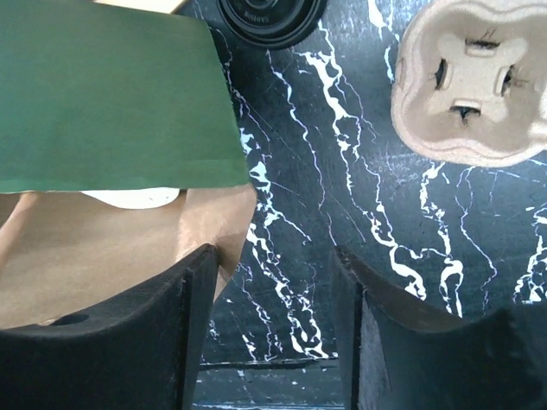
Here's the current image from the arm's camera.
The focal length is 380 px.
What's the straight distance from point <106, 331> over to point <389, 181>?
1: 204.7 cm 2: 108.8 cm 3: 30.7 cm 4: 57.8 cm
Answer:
3
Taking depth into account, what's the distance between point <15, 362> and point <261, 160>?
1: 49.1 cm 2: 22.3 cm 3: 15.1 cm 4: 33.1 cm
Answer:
4
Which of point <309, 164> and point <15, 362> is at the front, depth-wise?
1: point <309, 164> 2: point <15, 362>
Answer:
2
